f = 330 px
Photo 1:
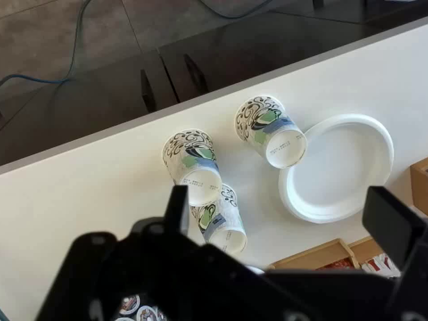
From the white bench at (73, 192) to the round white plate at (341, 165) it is 0.476 m.
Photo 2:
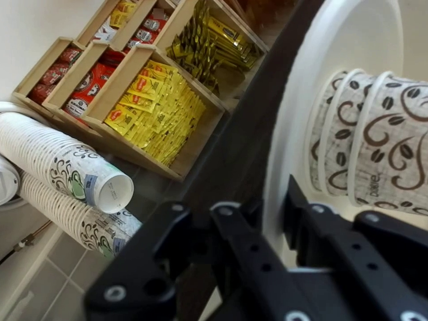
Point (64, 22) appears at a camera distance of 0.717 m.
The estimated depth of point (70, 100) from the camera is 0.600 m.
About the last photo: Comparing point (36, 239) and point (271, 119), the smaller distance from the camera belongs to point (271, 119).
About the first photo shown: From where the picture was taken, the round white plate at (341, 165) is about 0.615 m away.
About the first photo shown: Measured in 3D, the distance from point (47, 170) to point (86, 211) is 0.094 m.
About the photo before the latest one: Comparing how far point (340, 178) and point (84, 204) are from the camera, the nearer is point (84, 204).
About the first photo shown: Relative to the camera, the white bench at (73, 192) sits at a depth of 0.529 m.
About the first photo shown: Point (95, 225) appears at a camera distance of 0.564 m.
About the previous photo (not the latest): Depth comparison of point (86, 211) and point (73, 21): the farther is point (73, 21).
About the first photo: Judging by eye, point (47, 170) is 0.504 m from the camera.
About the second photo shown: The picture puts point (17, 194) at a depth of 0.643 m.
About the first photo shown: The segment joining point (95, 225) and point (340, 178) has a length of 0.460 m.
